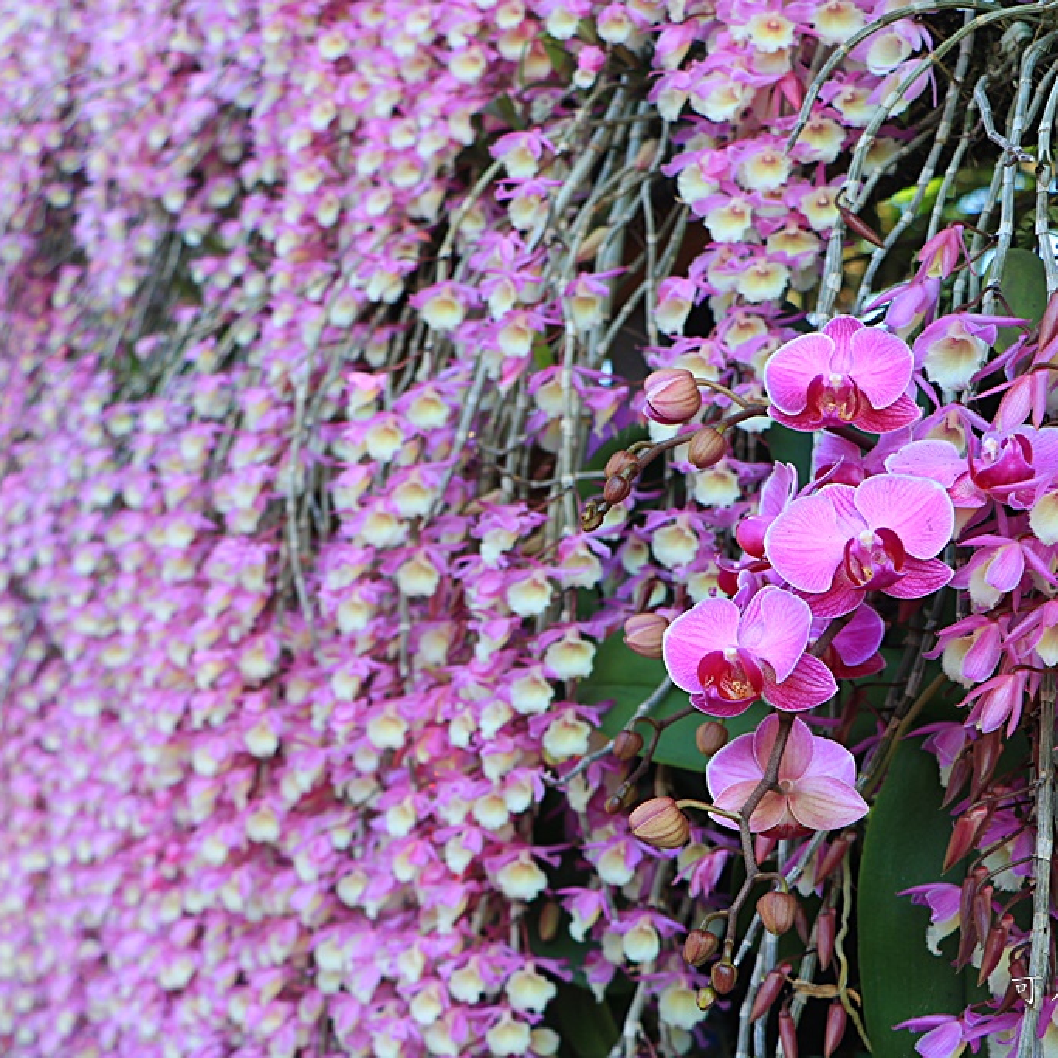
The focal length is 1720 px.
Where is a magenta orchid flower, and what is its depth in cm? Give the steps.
Position in the image: (863, 541)
Opposite edges: (770, 563), (954, 522)
Apparent size = sqrt((954 - 770)^2 + (563 - 522)^2) = 189 px
Real size ≈ 8.0 cm
Distance = focal length * real size / apparent size = 1720 * 8.0 / 189 = 72.8 cm
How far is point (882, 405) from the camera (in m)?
0.757
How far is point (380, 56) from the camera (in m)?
1.237
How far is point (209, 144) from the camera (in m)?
1.480
